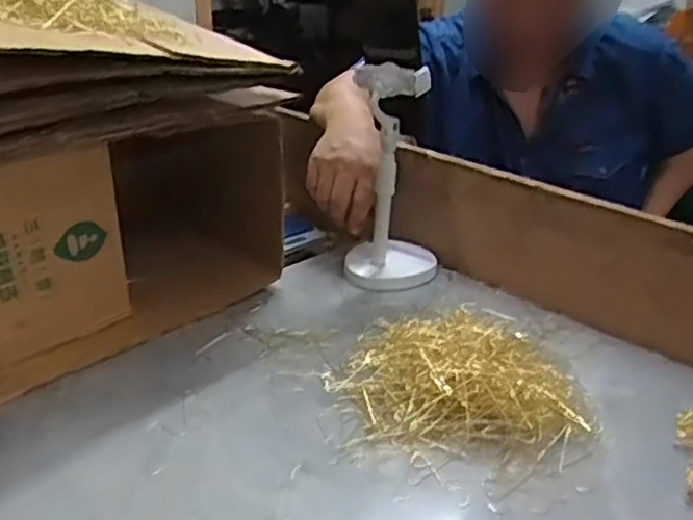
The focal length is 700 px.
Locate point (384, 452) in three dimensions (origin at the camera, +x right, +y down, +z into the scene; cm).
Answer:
(3.2, 16.1, 58.2)

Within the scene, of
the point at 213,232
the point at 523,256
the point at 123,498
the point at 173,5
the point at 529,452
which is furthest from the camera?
the point at 173,5

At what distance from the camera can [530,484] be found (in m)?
0.556

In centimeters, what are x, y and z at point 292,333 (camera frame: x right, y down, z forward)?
(-5.8, 8.0, 75.8)

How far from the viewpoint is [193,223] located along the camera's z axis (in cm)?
83.2

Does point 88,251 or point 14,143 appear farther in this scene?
point 88,251

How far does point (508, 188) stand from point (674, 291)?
22.5cm

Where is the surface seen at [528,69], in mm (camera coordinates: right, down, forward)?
(334, -351, 1283)

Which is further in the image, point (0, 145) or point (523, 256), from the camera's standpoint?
point (523, 256)

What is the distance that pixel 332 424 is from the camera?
618 millimetres

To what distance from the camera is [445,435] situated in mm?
600

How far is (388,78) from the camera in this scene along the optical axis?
0.793 meters

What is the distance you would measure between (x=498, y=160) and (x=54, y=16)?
0.976 meters

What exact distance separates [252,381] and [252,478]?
137 millimetres

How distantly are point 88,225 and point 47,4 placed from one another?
0.697 feet

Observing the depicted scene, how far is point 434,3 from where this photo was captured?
1.761 meters

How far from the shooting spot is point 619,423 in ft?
2.084

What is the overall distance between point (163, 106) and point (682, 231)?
0.536 metres

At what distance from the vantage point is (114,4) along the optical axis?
2.236 feet

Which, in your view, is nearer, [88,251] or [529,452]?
[529,452]

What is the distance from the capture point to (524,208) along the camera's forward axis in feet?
2.862

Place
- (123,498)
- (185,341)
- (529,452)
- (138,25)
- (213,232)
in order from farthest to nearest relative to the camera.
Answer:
(213,232) → (185,341) → (138,25) → (529,452) → (123,498)

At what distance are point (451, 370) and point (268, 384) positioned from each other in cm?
17.7
